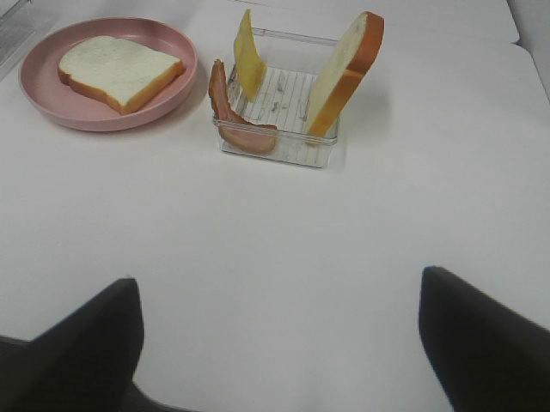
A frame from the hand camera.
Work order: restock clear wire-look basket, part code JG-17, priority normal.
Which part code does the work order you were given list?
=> JG-17
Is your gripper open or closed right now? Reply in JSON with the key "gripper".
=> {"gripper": "open"}
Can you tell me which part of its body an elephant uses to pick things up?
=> An elephant picks things up with its trunk.
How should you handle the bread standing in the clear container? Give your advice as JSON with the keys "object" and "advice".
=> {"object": "bread slice in the clear container", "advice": "Grip it lightly by its flat faces and lift it straight up, so it clears the container without being squashed."}
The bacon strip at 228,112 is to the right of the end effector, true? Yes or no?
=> no
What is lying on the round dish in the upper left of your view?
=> It is a slice of white bread with a brown crust.
